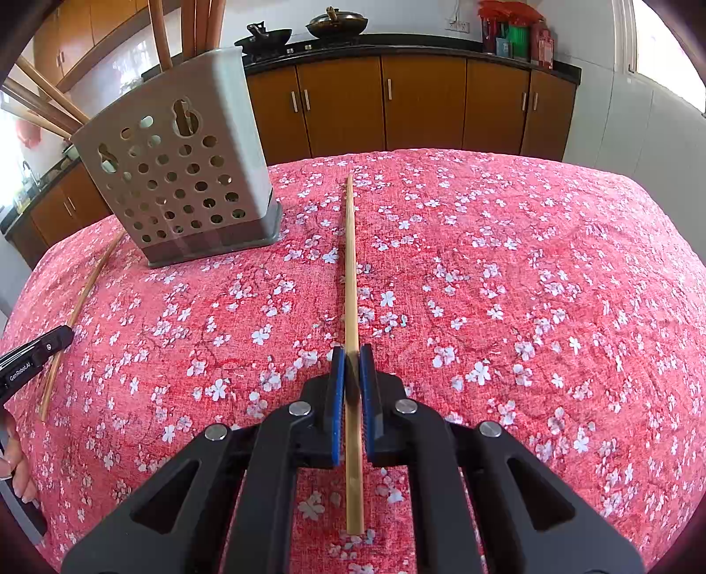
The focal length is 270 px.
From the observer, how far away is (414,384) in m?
0.120

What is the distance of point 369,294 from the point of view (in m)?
0.157

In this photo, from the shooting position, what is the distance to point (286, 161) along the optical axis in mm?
1289

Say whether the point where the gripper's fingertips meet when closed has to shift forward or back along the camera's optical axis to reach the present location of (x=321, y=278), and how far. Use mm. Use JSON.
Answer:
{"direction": "forward", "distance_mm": 39}

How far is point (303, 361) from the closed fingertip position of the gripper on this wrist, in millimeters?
26

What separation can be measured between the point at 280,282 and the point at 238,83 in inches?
5.25

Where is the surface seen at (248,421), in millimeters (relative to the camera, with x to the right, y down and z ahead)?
(-50, 65, 113)

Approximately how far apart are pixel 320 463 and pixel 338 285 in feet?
0.372

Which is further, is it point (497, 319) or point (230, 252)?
point (230, 252)

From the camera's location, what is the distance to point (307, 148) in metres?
1.245

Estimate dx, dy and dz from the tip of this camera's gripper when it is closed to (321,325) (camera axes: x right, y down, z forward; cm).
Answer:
(-1.8, -1.6, 1.7)

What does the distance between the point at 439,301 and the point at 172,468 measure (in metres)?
0.145

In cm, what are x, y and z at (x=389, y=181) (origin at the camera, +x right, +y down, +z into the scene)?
(3.5, -10.0, 24.2)

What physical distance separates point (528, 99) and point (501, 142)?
32.9 cm

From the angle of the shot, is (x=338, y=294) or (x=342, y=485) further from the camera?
(x=338, y=294)

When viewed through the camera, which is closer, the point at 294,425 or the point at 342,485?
the point at 294,425

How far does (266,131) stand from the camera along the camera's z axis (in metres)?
1.145

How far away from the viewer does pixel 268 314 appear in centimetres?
15.4

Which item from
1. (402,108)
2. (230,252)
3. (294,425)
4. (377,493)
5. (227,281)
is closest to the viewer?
(294,425)

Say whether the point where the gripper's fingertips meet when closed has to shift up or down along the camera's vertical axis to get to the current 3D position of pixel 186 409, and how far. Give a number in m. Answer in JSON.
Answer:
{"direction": "down", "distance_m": 0.029}

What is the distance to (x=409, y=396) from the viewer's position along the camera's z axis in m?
0.117

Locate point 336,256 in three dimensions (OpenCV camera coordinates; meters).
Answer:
(-0.011, -0.020, 0.181)

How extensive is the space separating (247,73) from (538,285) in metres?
1.368

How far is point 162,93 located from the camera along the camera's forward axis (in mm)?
95

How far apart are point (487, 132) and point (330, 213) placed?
1.436 m

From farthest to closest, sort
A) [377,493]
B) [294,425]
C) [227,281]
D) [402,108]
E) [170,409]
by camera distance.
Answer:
[402,108]
[227,281]
[170,409]
[377,493]
[294,425]

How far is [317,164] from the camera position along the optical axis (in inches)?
11.00
